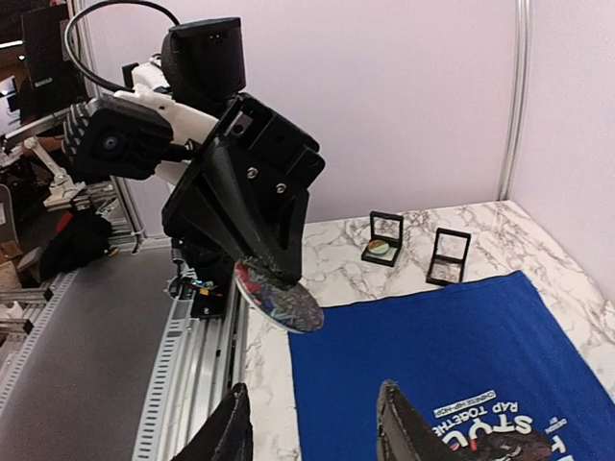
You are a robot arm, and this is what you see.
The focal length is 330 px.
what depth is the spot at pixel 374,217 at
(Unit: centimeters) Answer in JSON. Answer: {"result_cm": 65.9}
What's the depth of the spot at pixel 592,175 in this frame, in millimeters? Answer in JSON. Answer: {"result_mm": 492}
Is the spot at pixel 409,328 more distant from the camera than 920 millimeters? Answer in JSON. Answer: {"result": false}
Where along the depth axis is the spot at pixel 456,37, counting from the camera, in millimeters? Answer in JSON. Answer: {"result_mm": 608}
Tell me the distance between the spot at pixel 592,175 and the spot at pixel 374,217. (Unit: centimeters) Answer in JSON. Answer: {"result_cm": 48.8}
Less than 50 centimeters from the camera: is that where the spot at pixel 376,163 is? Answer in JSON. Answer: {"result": false}
